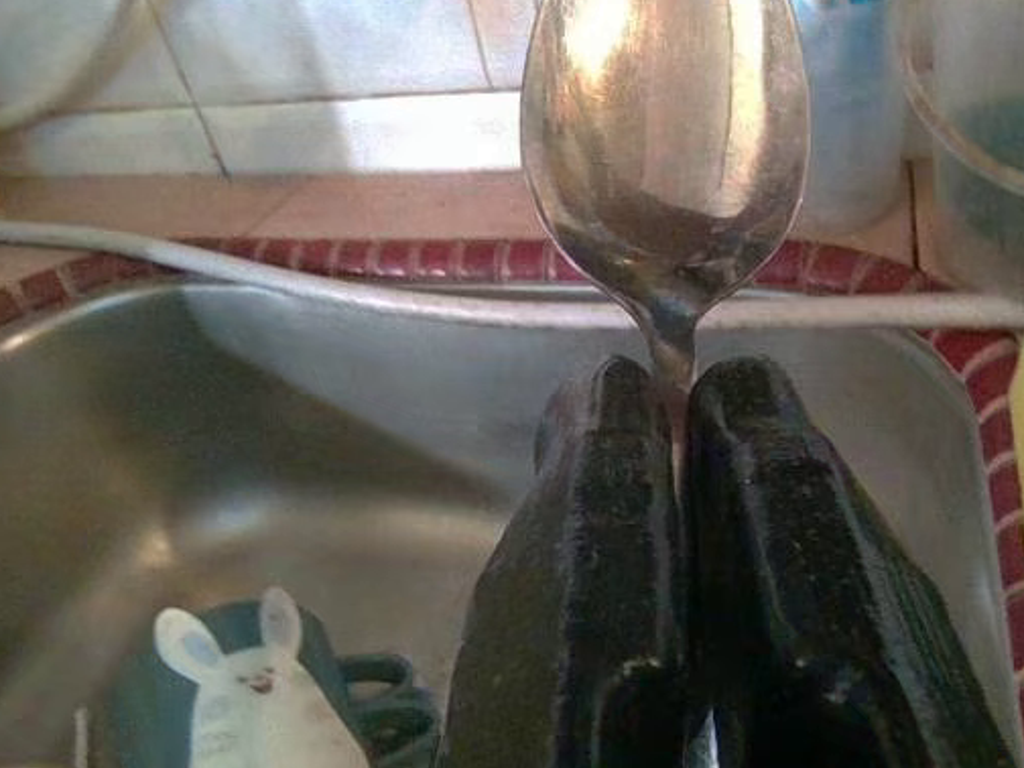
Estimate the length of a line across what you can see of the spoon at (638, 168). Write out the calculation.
Physical size: about 4.0 cm
Endpoints: (525, 168), (805, 168)
Size in pixels = 805 - 525 = 280 px
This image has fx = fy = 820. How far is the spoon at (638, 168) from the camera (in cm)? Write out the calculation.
Distance = focal length * physical size / size in pixels = 820 * 4.0 / 280 = 11.7 cm
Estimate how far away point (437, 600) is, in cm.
37.2
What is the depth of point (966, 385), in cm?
22.8
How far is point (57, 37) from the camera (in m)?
0.393
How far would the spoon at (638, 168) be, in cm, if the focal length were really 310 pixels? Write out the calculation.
Distance = focal length * physical size / size in pixels = 310 * 4.0 / 280 = 4.4 cm
